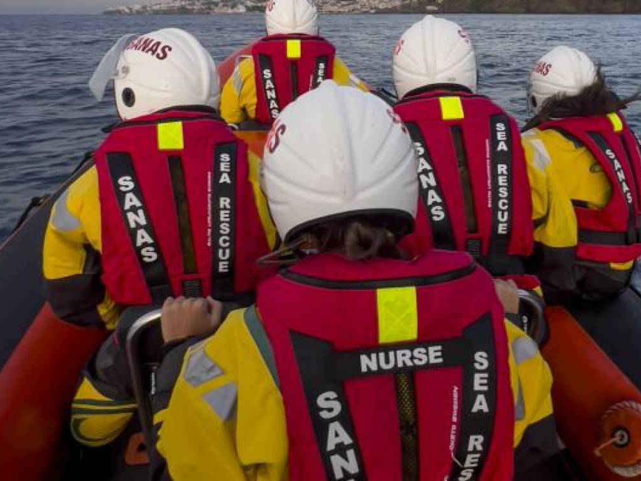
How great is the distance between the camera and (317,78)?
15.1ft

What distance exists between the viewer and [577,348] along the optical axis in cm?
204

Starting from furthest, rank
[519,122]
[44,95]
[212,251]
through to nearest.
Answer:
[44,95] → [519,122] → [212,251]

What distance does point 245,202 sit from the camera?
5.96ft

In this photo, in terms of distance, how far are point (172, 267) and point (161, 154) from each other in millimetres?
342

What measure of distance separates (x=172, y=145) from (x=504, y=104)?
8490mm

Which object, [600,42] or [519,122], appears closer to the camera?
[519,122]

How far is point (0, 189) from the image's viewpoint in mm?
5923

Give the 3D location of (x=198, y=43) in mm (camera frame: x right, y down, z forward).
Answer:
(-431, -701, 2072)

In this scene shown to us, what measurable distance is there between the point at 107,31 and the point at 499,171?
3230cm

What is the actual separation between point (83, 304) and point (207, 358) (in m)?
1.02

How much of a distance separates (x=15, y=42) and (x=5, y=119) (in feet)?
48.6

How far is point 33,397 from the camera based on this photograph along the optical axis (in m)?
1.98

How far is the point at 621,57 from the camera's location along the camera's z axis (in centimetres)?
1651

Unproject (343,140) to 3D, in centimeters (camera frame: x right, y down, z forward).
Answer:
(4, -18, 105)

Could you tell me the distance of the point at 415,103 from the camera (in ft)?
6.57

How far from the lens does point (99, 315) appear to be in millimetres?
1961

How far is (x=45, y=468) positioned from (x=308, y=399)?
1.38 metres

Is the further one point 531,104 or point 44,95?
point 44,95

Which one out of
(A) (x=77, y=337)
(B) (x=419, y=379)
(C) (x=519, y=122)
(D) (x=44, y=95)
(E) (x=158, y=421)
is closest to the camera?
(B) (x=419, y=379)

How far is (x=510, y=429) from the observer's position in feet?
3.37

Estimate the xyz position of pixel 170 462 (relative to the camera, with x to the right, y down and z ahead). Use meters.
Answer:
(-0.26, 0.39, 1.04)
